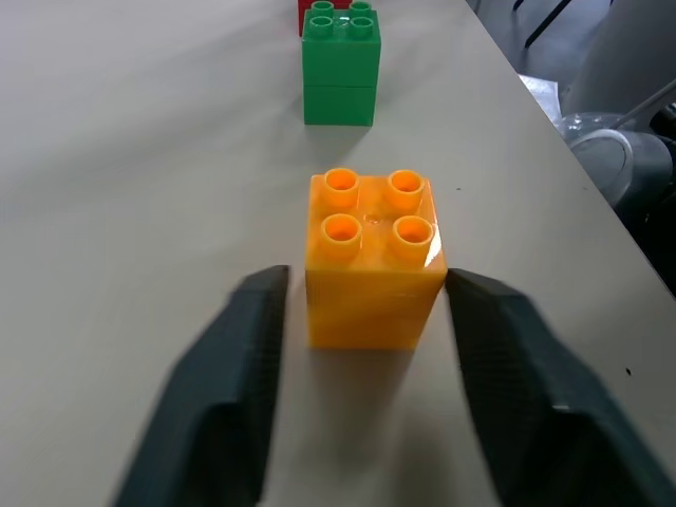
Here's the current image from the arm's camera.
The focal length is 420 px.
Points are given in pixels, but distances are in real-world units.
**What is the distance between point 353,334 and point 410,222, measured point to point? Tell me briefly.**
Point 353,334 and point 410,222 sit about 3.6 centimeters from each other.

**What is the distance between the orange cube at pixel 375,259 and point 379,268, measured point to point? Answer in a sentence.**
The orange cube at pixel 375,259 and point 379,268 sit about 0.3 centimeters from each other.

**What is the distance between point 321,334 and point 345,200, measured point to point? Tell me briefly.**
Point 321,334 and point 345,200 sit about 4.0 centimeters from each other.

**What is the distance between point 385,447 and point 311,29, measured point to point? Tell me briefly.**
Point 385,447 and point 311,29 sit about 15.6 centimeters from each other.

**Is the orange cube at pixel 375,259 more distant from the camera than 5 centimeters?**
yes

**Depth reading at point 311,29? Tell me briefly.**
Point 311,29 sits 16.9 centimeters from the camera.

